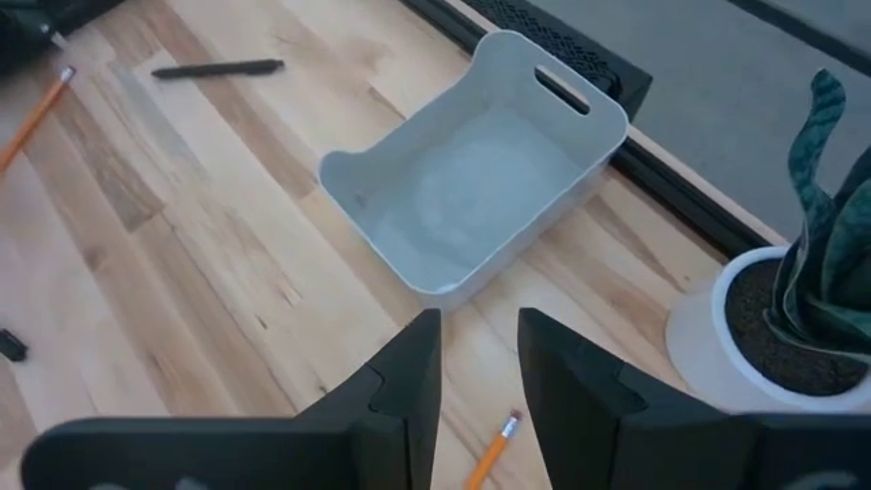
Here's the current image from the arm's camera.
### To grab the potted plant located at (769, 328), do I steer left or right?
Right.

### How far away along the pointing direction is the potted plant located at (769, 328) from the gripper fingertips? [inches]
4.7 in.

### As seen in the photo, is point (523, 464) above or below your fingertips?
Below.

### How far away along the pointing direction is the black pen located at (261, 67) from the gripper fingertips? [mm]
399 mm.

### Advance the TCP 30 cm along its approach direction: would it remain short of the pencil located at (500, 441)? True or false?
False.

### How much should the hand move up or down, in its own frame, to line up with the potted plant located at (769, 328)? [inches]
Down: 2.9 in.

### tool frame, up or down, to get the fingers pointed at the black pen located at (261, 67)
Up.

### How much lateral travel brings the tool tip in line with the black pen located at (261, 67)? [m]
Left: 0.193 m.

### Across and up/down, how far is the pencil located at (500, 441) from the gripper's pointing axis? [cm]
Right: 3.4 cm; down: 17.8 cm.

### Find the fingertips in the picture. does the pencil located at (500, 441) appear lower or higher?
Lower.

